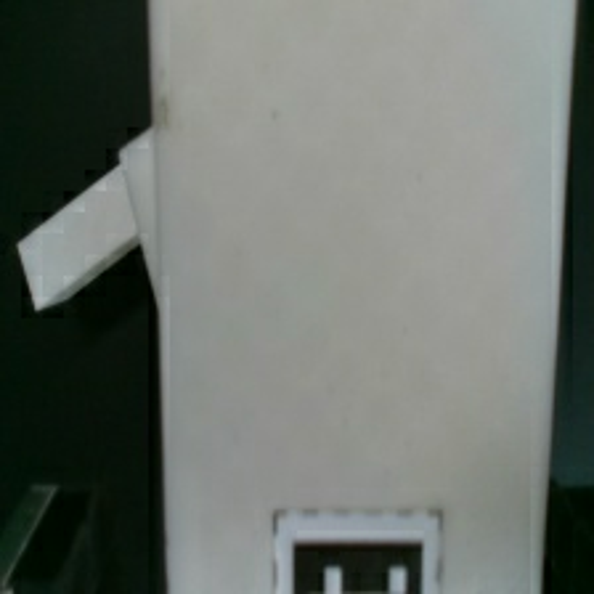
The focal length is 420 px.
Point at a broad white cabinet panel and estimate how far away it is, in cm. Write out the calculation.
Pixel: (346, 266)
Edges: (157, 297), (558, 297)
Apparent size = 558 − 157 = 401 px
True size ≈ 5.6 cm
Distance from the camera = focal length × true size / apparent size = 420 × 5.6 / 401 = 5.9 cm
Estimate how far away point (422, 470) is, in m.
0.062
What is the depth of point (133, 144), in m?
0.098
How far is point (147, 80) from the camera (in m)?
0.226
